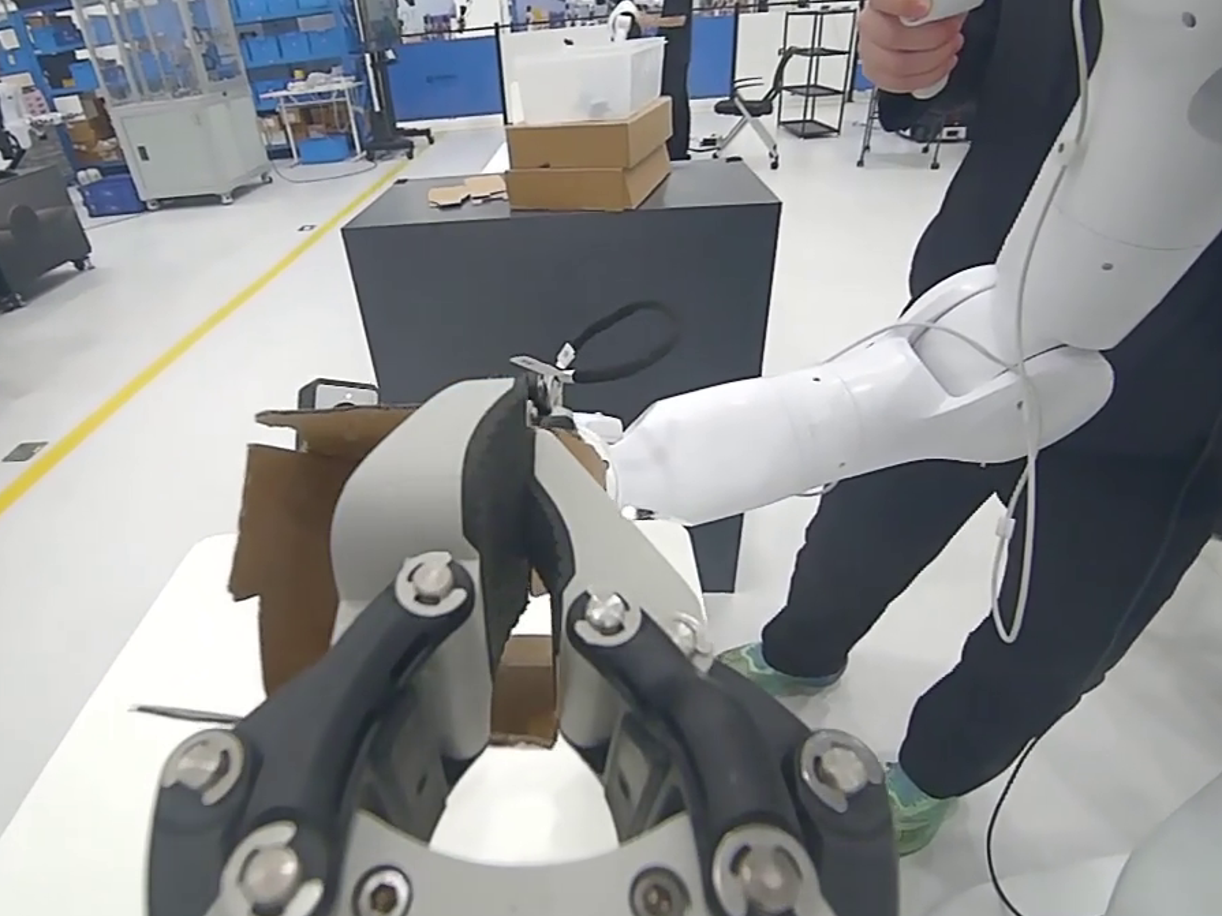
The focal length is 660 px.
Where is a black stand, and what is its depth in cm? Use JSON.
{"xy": [567, 298], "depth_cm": 112.2}
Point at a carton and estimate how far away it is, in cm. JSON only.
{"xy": [291, 535], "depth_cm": 17.3}
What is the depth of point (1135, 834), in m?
1.01
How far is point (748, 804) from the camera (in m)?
0.06
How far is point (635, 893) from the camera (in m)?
0.06
